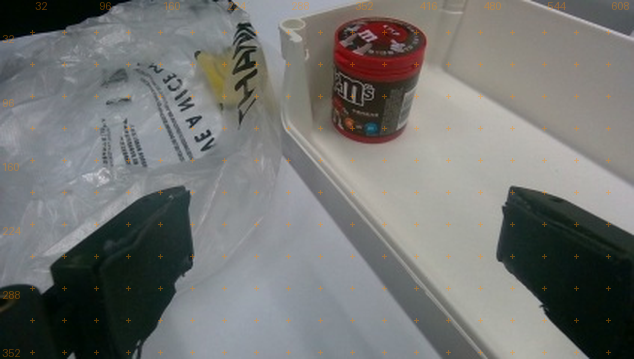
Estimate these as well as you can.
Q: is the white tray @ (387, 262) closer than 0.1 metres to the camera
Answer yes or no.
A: no
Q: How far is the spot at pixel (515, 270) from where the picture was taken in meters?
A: 0.085 metres
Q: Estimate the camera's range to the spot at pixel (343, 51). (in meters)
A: 0.218 metres
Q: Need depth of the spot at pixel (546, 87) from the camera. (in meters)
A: 0.262 metres
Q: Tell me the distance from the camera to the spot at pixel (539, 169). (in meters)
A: 0.246 metres
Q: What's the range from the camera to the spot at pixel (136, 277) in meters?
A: 0.060 metres
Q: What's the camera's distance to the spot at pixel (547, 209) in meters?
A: 0.075 metres
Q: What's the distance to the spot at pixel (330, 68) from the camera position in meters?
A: 0.272 metres
